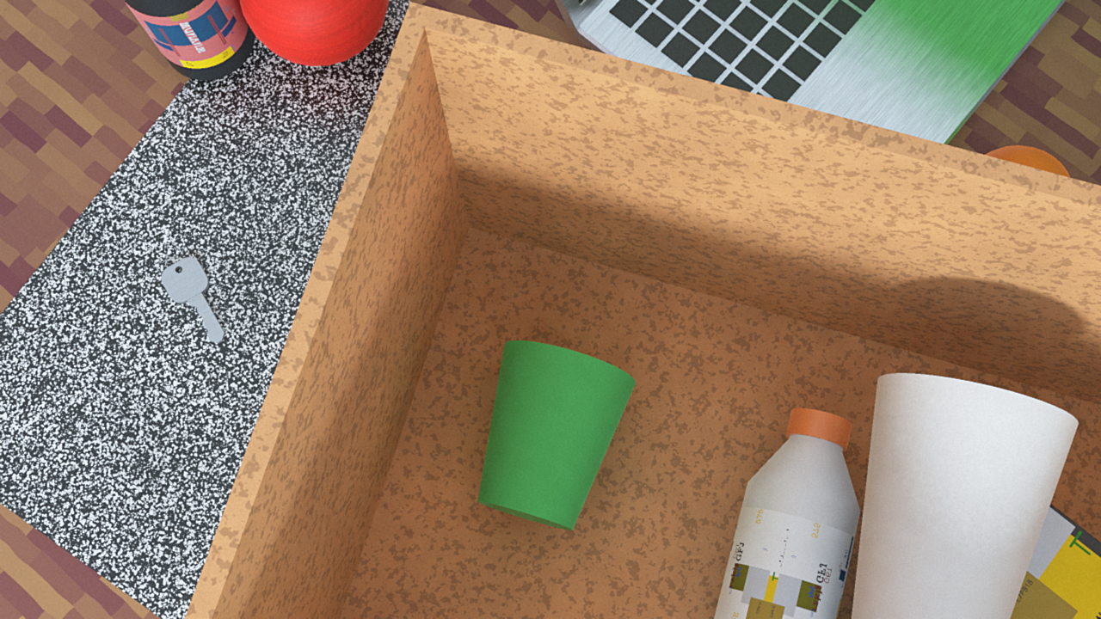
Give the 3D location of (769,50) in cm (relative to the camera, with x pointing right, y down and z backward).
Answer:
(12.3, -14.6, -60.7)

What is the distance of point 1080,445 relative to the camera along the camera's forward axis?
560 mm

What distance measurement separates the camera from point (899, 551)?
42.4cm

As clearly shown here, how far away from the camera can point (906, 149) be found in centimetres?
36.8

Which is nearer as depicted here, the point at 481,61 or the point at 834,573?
the point at 481,61

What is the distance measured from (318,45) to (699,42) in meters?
0.211

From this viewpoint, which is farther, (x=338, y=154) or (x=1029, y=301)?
(x=338, y=154)

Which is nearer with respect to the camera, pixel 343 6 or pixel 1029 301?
pixel 1029 301

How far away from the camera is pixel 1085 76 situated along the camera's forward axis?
24.29 inches

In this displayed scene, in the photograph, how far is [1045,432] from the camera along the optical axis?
0.418 meters

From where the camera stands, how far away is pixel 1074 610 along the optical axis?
1.536 ft

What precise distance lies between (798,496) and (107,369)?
0.363 meters

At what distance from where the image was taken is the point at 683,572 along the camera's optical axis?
544mm

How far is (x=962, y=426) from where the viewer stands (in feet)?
1.374

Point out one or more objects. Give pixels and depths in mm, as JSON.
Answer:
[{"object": "key", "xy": [193, 292], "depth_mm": 580}, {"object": "bottle", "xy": [795, 527], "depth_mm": 496}]

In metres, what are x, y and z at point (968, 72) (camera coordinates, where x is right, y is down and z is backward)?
(0.234, -0.133, -0.604)

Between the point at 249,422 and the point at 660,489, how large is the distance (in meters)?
0.218

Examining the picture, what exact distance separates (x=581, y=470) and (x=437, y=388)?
10.3 centimetres
